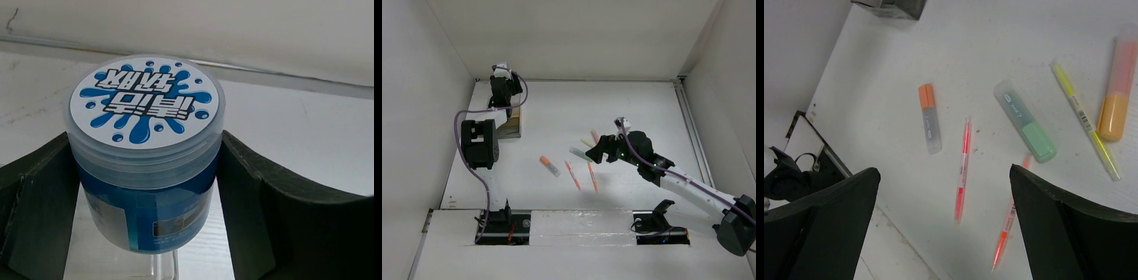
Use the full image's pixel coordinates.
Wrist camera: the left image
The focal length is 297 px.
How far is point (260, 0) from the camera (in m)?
0.281
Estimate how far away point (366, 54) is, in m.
0.328
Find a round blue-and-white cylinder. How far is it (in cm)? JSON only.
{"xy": [144, 144], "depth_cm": 9.1}
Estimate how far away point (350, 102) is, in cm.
35.6
